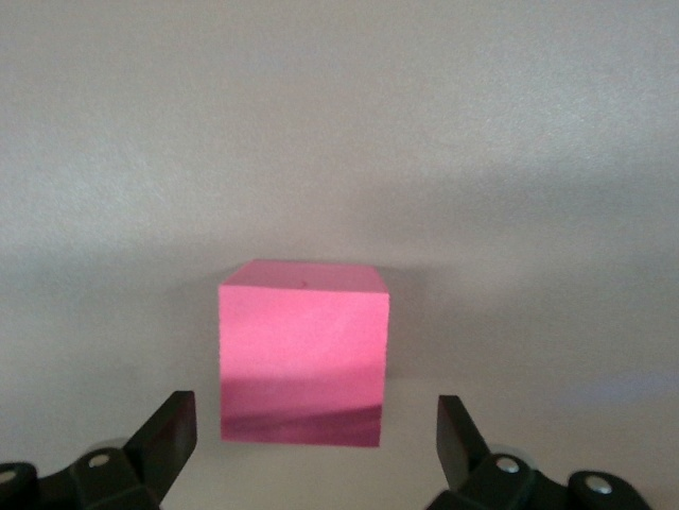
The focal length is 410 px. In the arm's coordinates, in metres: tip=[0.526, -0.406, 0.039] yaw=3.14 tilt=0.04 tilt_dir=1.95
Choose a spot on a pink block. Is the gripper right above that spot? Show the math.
Pink block: at (302, 326)
Going straight down, the gripper lands at: (317, 415)
Error right in the image ≈ -0.003 m
Error up in the image ≈ 0.041 m
Image right, in the arm's axes = (cos(yaw), sin(yaw)) = (cos(3.14), sin(3.14)) = (-1.000, 0.002)
Image up, in the arm's axes = (-sin(yaw), cos(yaw)) = (-0.002, -1.000)
Move = error right × image right + error up × image up = -0.003 × (-1.000, 0.002) + 0.041 × (-0.002, -1.000) = (0.003, -0.041) m
Target = tip + move = (0.526, -0.406) + (0.003, -0.041) = (0.529, -0.447) m
Distance to move = √(0.003² + (-0.041)²) = 0.041 m
Lined up (within 0.02 m)? 0.041 ≥ 0.02, so no
